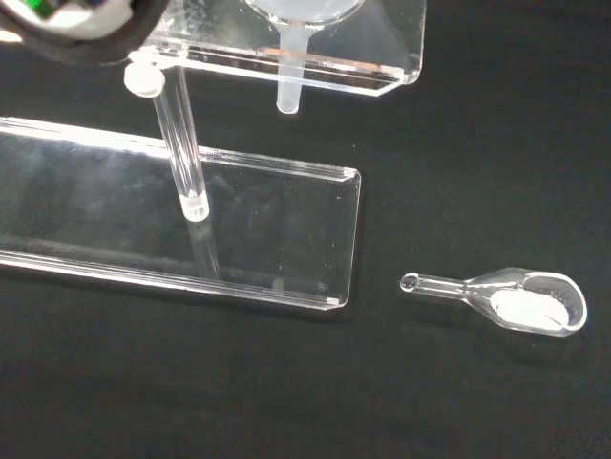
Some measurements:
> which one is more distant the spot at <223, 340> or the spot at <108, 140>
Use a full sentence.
Of the pair the spot at <223, 340> and the spot at <108, 140>, the one farther out is the spot at <108, 140>.
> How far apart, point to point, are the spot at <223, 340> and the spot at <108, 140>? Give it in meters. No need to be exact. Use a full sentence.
The segment joining the spot at <223, 340> and the spot at <108, 140> has a length of 0.16m.
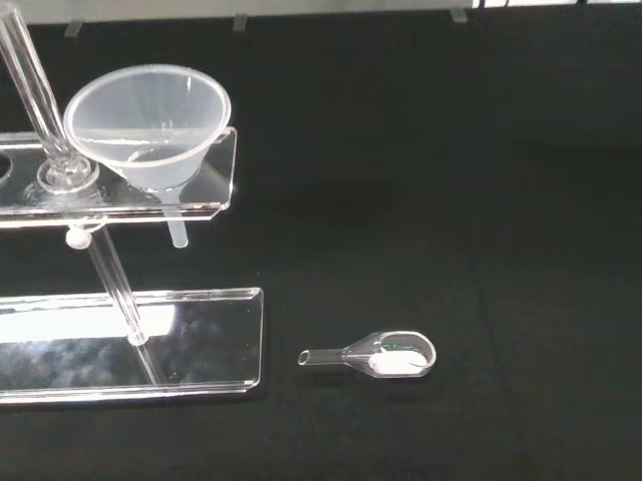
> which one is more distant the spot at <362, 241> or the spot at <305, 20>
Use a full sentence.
Of the pair the spot at <362, 241> and the spot at <305, 20>, the one farther out is the spot at <305, 20>.
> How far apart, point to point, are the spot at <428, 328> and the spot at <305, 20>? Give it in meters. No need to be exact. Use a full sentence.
The segment joining the spot at <428, 328> and the spot at <305, 20> has a length of 0.53m.
